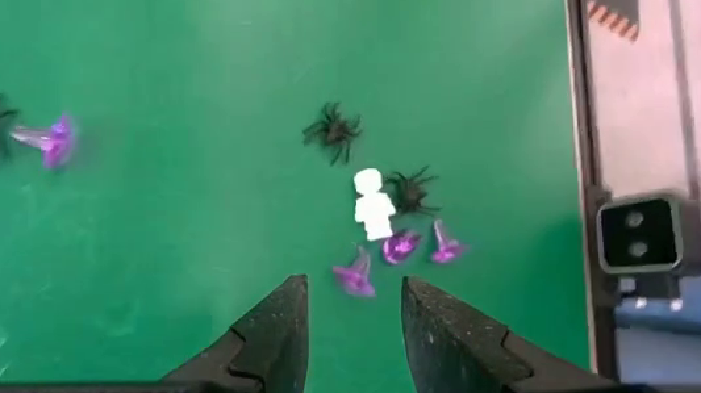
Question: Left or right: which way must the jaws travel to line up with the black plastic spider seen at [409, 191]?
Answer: right

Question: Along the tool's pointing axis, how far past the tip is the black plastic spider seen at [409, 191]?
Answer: 12.5 cm

